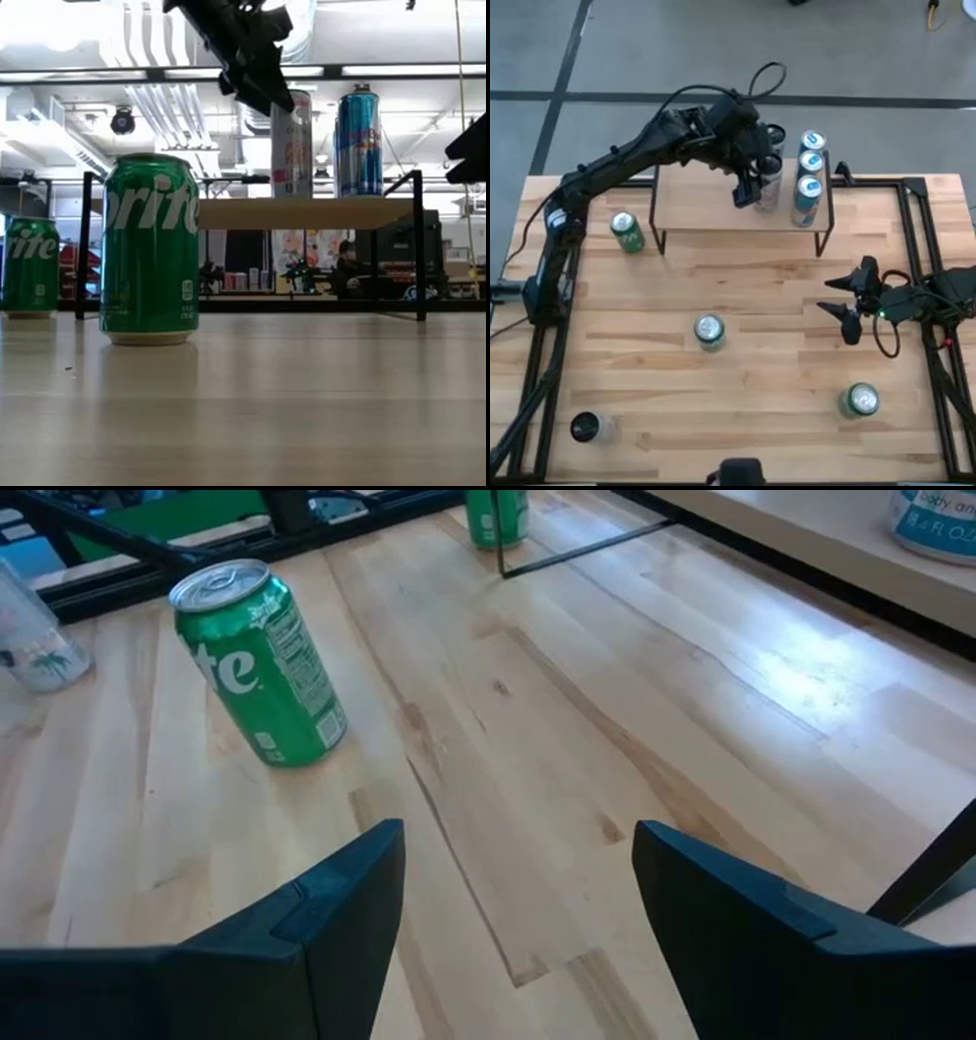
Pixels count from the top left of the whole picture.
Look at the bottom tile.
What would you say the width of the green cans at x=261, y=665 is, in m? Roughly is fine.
0.06 m.
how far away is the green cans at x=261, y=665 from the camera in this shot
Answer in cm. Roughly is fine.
27 cm.
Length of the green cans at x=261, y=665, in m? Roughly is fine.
0.13 m.
